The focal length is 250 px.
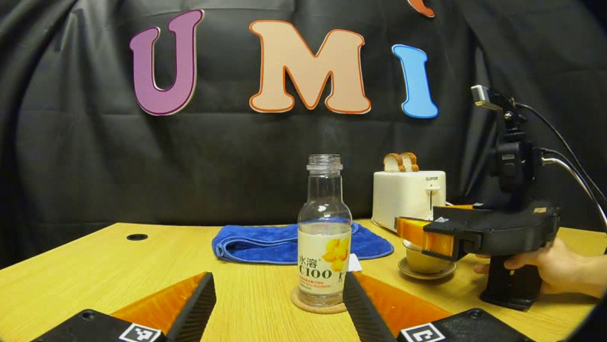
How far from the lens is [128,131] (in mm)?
547

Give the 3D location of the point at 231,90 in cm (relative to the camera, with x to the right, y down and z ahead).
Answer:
(-18.7, -24.3, 59.3)

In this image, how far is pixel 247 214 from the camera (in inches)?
25.78

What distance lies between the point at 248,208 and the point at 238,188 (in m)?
0.072

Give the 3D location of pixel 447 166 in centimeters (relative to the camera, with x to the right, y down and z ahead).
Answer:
(53.0, -2.0, 79.0)

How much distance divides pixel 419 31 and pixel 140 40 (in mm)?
977

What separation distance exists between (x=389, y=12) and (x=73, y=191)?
130.8cm

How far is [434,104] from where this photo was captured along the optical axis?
757mm

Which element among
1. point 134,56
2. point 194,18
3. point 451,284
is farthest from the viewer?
point 134,56

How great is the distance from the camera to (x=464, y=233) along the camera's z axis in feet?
0.670

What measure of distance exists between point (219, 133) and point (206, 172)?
0.124 meters

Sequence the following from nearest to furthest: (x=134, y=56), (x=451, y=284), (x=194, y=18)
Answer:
1. (x=451, y=284)
2. (x=194, y=18)
3. (x=134, y=56)

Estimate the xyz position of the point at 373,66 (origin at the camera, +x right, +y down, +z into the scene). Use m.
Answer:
(0.229, -0.372, 0.689)

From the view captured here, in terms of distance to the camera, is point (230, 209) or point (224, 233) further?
point (230, 209)

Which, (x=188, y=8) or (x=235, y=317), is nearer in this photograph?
(x=235, y=317)

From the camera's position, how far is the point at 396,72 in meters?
0.711

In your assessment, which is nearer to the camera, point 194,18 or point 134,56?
point 194,18

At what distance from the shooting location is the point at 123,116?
53.6cm

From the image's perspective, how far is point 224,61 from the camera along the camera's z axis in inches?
22.86

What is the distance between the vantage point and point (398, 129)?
728 mm

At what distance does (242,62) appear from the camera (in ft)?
1.936

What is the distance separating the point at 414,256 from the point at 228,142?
0.519 meters

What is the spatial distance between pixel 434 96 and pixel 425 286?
744 mm
